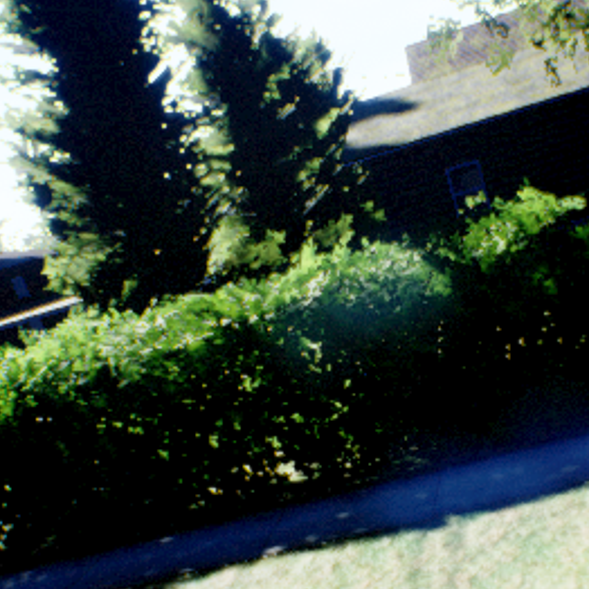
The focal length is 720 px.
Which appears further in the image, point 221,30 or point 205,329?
point 221,30

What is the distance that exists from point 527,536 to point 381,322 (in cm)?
276

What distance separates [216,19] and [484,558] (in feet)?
66.9

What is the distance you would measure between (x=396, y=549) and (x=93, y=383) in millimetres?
4064

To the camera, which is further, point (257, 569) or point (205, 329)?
point (205, 329)

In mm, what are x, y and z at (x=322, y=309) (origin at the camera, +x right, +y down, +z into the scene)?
(356, 192, 7719)

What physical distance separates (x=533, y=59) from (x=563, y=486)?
20.4m

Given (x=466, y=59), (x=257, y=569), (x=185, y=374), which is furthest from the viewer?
(x=466, y=59)

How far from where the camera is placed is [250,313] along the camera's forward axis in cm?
793

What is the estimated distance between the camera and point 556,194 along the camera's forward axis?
20.6m

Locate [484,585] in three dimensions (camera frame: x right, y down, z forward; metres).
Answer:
(1.39, 2.13, 4.87)

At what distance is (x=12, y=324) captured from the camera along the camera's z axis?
185ft

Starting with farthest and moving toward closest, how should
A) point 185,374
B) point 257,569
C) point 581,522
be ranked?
point 185,374 > point 257,569 > point 581,522

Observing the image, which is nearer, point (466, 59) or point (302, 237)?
point (302, 237)

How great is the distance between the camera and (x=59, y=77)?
1383 cm

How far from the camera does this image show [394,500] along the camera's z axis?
705 centimetres

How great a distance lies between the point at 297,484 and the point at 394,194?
48.9 ft

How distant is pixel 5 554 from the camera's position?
30.5ft

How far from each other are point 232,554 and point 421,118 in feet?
56.8

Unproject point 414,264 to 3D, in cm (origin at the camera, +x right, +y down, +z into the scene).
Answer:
(131, -29, 754)

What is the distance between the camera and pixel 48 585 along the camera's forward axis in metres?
8.09

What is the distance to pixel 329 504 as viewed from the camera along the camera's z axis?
24.8 ft

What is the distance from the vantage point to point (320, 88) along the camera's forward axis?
113 ft
